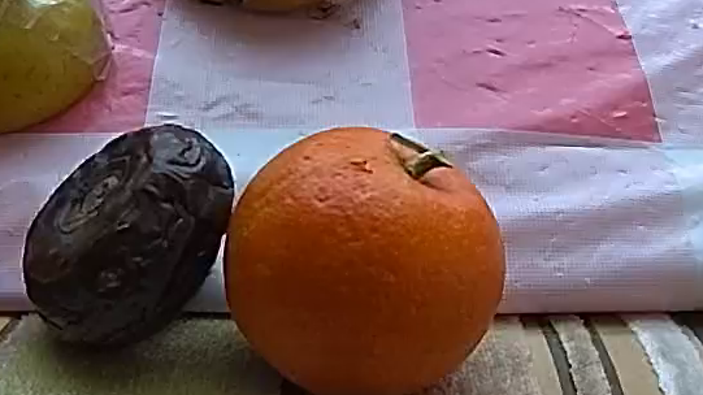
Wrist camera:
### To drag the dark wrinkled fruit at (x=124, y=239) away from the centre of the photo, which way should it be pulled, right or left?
left

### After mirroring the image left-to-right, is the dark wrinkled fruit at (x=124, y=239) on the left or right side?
right

